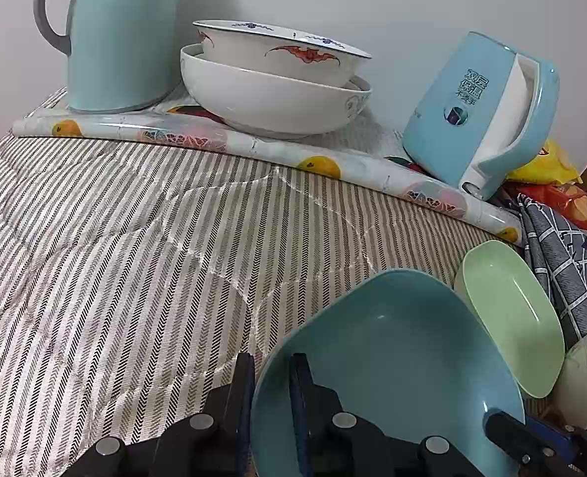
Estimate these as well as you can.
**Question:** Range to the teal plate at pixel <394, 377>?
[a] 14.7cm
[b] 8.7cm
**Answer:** [a] 14.7cm

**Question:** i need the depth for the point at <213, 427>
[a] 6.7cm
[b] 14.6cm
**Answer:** [a] 6.7cm

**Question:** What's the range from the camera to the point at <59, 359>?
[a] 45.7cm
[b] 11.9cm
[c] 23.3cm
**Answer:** [b] 11.9cm

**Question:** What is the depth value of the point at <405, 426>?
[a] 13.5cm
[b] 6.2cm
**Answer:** [a] 13.5cm

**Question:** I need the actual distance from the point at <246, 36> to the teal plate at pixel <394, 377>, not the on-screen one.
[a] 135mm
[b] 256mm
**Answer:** [b] 256mm

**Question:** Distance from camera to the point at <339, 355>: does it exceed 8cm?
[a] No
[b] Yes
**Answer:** [b] Yes

